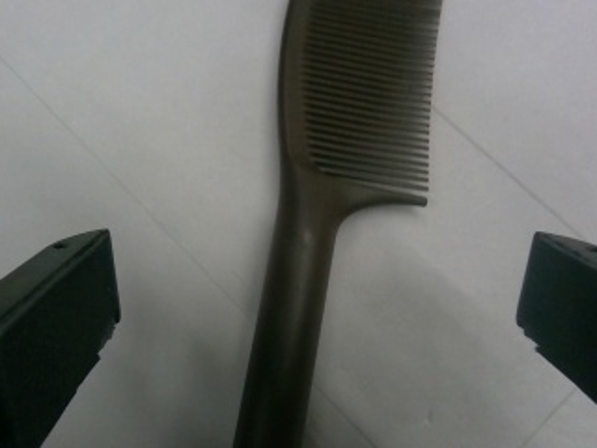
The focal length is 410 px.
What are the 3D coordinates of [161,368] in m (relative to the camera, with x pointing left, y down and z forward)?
(0.044, 0.046, 0.126)

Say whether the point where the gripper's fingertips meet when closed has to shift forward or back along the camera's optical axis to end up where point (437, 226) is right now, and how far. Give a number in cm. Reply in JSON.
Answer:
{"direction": "forward", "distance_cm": 1.9}

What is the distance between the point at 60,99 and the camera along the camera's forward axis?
137 mm

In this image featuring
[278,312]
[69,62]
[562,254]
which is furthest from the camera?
[69,62]

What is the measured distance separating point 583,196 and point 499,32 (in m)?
0.06

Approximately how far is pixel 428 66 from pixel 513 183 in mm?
48

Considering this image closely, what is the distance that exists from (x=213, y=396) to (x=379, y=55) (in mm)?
122

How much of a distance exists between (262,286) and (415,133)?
7.0 centimetres

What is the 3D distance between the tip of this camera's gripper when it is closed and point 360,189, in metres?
0.03

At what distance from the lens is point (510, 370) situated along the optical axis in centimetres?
12.6

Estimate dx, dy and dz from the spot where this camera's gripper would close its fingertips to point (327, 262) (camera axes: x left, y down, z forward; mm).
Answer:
(-5, 3, 10)

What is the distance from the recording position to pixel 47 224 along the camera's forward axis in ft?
0.43

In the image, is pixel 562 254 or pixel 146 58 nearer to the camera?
pixel 562 254

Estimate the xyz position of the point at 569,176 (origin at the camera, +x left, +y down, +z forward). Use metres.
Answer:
(-0.087, -0.015, 0.134)

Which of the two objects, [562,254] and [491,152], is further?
[491,152]

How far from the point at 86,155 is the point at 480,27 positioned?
0.14 meters

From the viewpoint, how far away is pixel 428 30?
0.14 m

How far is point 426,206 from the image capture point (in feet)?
0.43

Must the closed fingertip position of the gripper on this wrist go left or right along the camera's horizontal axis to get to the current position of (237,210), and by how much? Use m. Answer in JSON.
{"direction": "left", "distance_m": 0.023}

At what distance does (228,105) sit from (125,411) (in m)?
0.10

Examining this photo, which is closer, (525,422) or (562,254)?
(562,254)

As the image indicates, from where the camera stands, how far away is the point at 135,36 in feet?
0.46

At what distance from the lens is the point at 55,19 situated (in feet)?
0.46

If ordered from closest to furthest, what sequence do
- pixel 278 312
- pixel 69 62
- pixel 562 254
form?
pixel 562 254 < pixel 278 312 < pixel 69 62

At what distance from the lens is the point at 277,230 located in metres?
0.12

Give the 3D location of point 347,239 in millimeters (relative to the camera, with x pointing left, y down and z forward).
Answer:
(-16, 5, 131)

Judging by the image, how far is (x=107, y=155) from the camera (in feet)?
0.44
